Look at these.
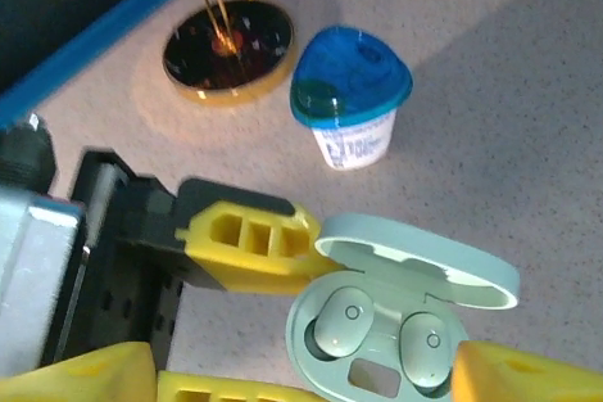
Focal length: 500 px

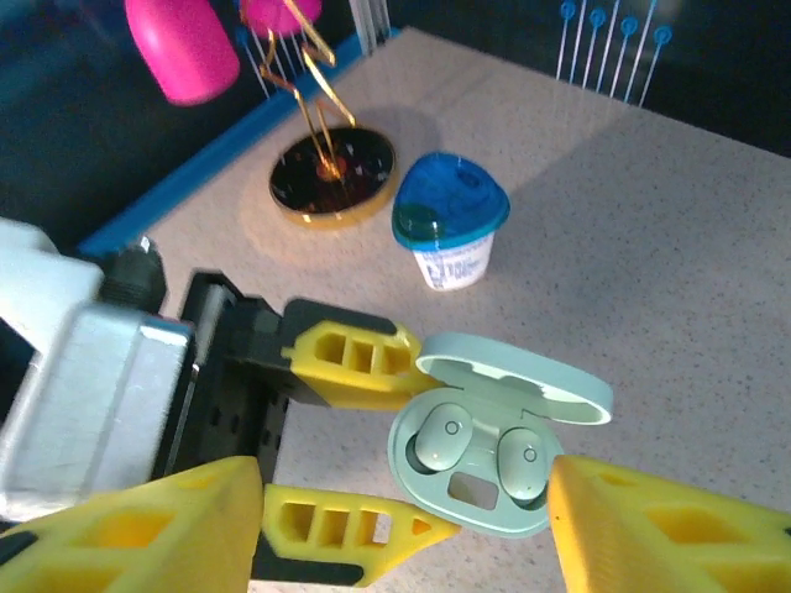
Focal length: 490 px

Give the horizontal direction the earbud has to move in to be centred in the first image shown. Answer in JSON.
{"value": "left"}
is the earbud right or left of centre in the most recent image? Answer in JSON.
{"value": "right"}
